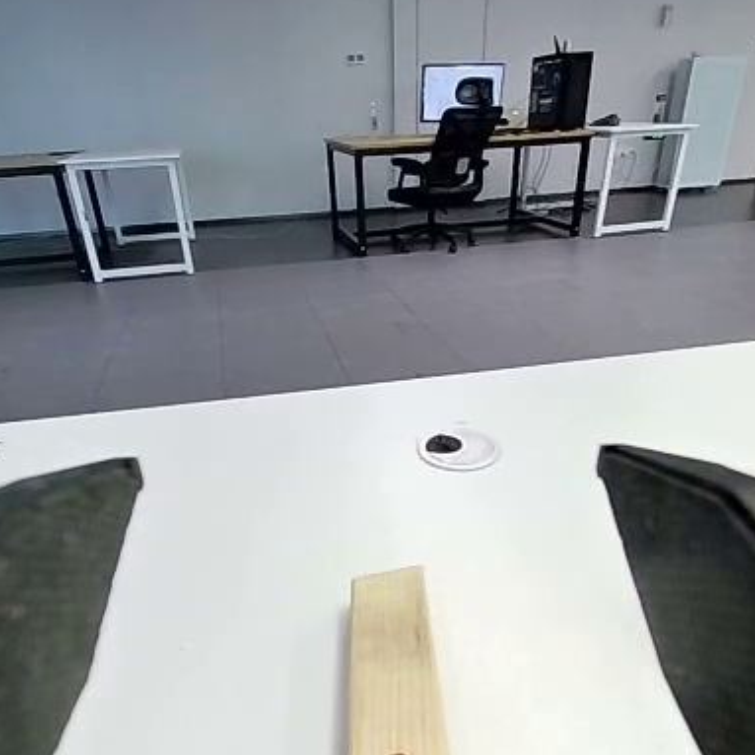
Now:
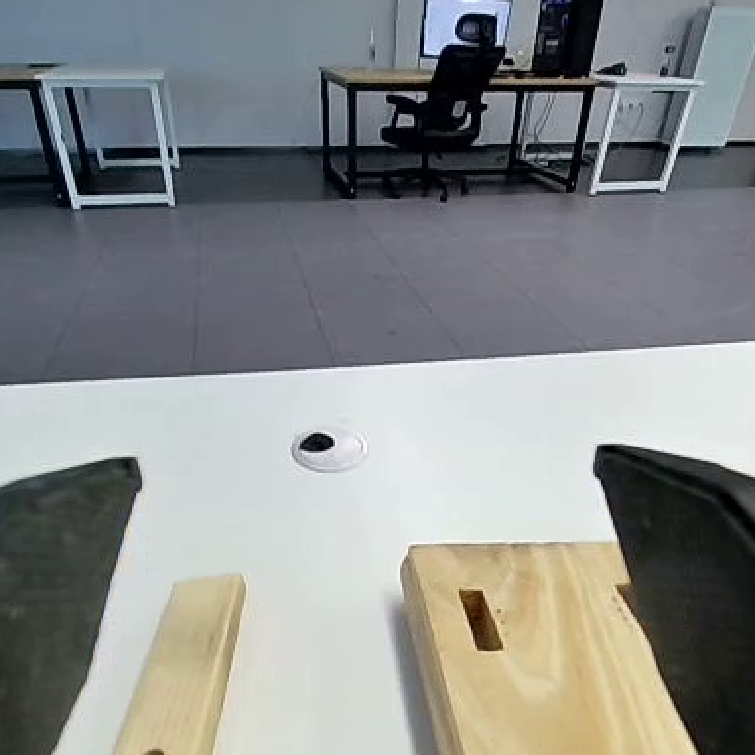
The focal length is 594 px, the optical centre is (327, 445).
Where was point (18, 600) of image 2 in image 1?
on the gripper
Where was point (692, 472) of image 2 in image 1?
on the gripper
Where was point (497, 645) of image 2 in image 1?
out of view
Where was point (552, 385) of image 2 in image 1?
[668, 379]
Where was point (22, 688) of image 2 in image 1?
on the gripper
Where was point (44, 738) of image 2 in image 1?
on the gripper
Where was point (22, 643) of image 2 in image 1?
on the gripper
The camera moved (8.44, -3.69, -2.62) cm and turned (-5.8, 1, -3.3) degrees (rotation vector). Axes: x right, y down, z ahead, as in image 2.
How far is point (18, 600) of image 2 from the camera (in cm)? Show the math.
Same point in image 1: it moves with the camera, so can't triangulate
Estimated depth ≈ 6.7 cm
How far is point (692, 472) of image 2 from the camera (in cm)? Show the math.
Same point in image 1: it moves with the camera, so can't triangulate
Estimated depth ≈ 7.4 cm
